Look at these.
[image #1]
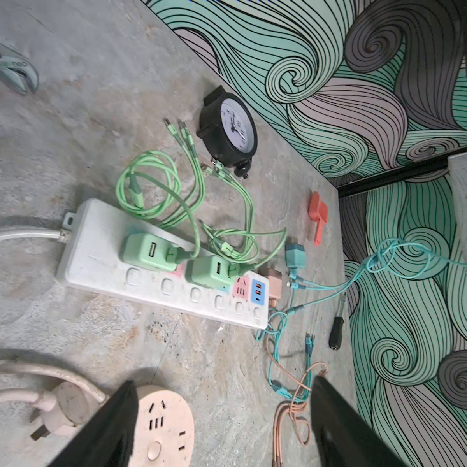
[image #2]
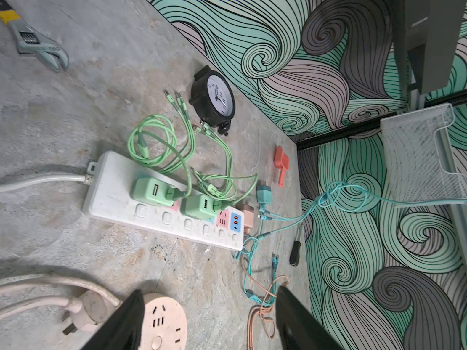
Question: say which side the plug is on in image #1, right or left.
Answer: Left

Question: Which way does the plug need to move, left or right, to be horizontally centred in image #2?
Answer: Right

